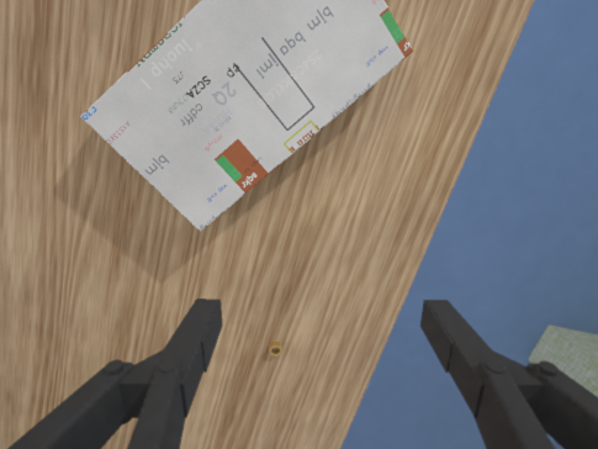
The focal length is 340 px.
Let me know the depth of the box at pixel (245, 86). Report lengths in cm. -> 17.8
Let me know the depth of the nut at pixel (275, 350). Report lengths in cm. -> 27.2
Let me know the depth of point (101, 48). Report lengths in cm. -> 18.9
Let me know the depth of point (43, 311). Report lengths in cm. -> 23.9
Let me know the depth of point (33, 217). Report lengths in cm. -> 21.6
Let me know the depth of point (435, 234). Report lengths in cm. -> 121.9
